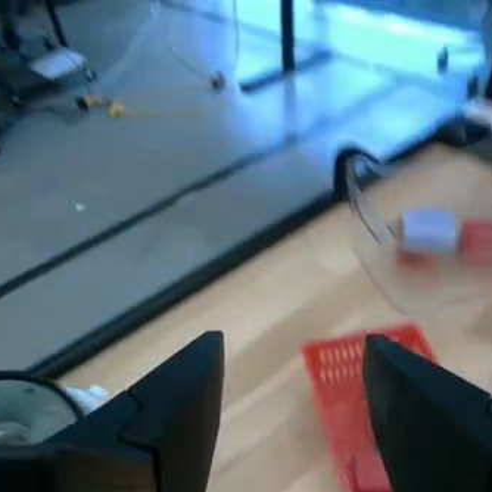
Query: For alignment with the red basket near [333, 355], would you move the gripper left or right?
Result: Going by the photo, right.
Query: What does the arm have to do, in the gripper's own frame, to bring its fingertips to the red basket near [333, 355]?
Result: It's 2.8 inches to the right, 6.9 inches down and 11.8 inches forward in the gripper's frame.
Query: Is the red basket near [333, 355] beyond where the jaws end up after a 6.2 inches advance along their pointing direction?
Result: yes
